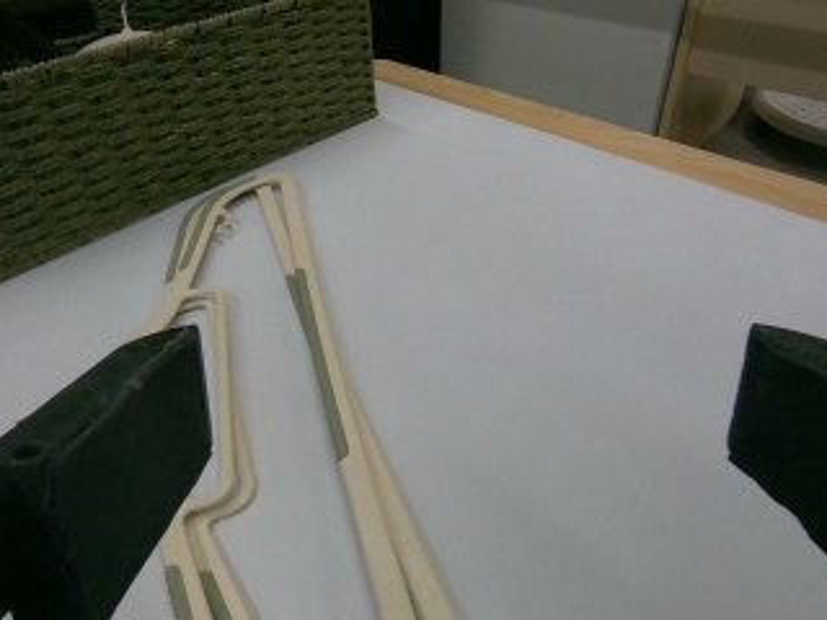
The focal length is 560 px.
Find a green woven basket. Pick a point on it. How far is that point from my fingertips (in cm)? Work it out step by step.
Where the fingertips would meet: pixel (461, 353), depth ≈ 11.2 cm
Green woven basket: pixel (32, 156), depth ≈ 35.7 cm
Forward = object depth - fingertip depth = 35.7 - 11.2 = 24.5 cm
Right of the fingertips ≈ -25.6 cm
Down from the fingertips ≈ -10.8 cm
Total distance = √(forward² + right² + down²) = √(24.5² + (-25.6)² + (-10.8)²) = 37.0 cm
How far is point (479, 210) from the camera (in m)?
0.411
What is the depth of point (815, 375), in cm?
7.8
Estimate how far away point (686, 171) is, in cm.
47.1
